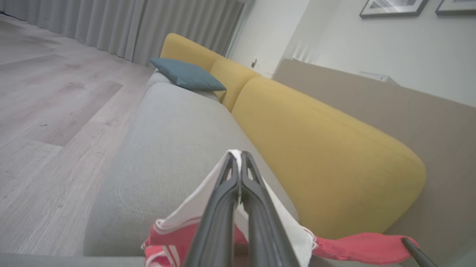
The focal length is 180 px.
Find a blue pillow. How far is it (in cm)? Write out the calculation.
Position in the image: (186, 76)
Edge pixels: (152, 64), (225, 88)
Apparent size = sqrt((225 - 152)^2 + (88 - 64)^2) = 77 px
Actual size: about 61.7 cm
Distance = focal length * actual size / apparent size = 180 * 61.7 / 77 = 144.2 cm
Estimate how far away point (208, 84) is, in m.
1.473
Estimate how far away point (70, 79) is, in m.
1.439
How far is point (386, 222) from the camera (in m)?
0.596
